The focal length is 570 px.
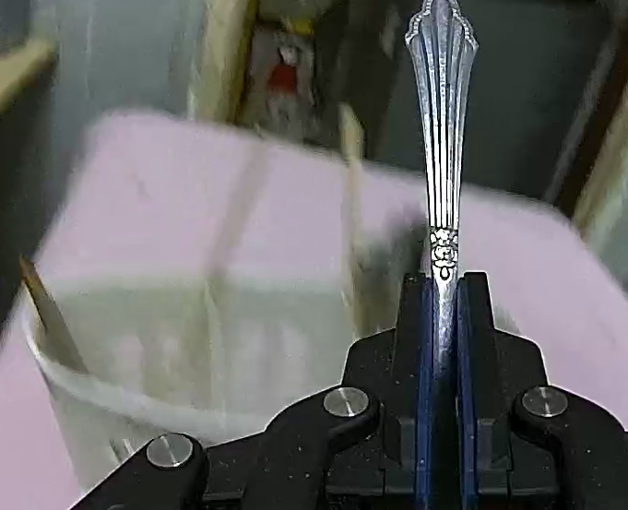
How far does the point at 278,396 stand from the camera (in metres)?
0.26

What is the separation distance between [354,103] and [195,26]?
0.78m

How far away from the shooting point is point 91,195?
437 mm

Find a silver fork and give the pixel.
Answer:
(440,115)

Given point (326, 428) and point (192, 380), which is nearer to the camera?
point (326, 428)

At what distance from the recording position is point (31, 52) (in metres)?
0.65

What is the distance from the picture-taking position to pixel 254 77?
1.78 meters

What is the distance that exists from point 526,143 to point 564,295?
3.035ft

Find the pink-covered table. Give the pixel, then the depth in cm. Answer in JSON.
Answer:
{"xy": [172, 190], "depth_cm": 46.0}

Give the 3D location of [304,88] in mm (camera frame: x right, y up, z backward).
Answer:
(-37, 521, -1738)

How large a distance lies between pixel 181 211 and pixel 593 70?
1132 mm

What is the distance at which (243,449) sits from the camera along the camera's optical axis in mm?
84

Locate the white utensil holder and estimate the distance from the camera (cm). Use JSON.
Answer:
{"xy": [172, 343], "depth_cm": 23.3}

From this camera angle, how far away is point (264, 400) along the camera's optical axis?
0.26 metres

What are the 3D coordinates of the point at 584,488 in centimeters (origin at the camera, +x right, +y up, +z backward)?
(3.2, -3.1, -6.2)

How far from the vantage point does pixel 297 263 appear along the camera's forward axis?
1.397ft

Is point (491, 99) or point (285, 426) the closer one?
point (285, 426)

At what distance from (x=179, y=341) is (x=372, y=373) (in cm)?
15.4

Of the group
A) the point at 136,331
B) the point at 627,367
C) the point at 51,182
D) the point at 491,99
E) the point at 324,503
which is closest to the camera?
the point at 324,503

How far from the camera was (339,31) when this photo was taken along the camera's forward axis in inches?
62.23
